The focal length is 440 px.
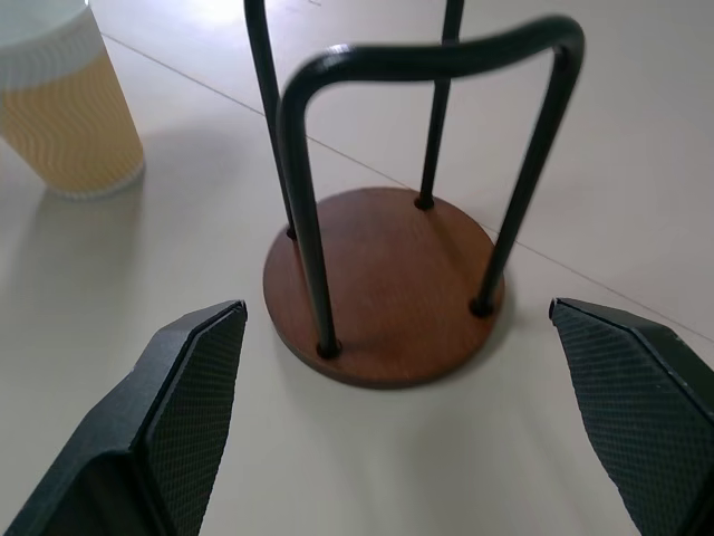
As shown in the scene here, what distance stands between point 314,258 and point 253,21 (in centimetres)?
8.0

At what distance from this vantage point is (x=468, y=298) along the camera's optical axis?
0.627 ft

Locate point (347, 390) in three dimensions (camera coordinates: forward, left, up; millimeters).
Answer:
(173, 2, -49)

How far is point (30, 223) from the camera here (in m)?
0.236

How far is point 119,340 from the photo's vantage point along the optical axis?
0.616 ft

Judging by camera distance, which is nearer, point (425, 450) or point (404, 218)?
point (425, 450)

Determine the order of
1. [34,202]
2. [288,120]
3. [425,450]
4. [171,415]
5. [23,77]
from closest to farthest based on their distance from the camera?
[171,415], [288,120], [425,450], [23,77], [34,202]

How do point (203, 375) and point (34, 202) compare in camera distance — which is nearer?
point (203, 375)

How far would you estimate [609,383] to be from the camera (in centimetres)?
8.0

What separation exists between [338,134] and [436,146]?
9.7 cm

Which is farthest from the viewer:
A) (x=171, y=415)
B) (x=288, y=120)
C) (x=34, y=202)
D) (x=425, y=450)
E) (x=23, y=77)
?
(x=34, y=202)

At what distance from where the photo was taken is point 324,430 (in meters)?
0.163

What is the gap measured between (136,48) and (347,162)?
0.227m

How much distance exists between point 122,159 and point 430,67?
21.6 cm

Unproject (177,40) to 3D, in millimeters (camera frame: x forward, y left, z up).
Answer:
(361, 144, 188)

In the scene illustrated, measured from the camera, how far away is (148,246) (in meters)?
0.223

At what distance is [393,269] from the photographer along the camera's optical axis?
0.661ft

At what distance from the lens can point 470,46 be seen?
8.0 centimetres

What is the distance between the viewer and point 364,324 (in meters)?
0.183

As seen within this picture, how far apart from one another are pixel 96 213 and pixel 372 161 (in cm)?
15.7

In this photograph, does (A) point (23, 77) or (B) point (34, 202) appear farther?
(B) point (34, 202)

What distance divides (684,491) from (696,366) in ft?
0.061

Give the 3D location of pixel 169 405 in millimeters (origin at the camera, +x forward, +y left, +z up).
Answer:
(62, 26, -20)
